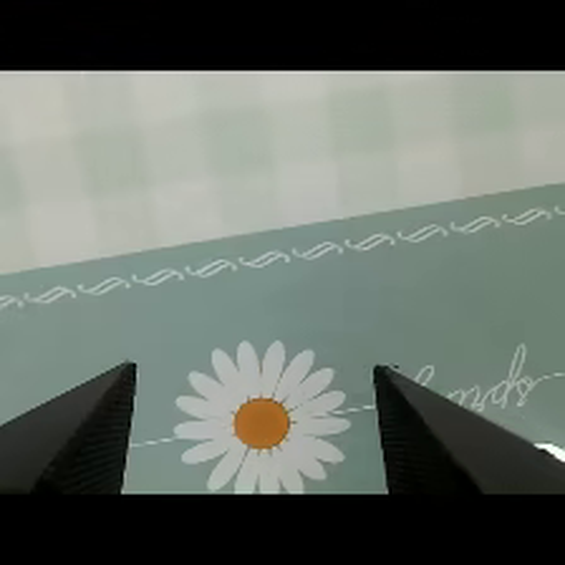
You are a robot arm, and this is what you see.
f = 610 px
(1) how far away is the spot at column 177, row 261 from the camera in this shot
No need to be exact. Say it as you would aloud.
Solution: Thirty-eight centimetres
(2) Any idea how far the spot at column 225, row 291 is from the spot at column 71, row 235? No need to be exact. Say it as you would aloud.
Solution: Ten centimetres
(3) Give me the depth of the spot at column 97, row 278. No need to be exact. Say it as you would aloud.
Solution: Thirty-eight centimetres
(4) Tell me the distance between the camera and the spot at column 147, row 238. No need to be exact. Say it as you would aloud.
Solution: Thirty-eight centimetres
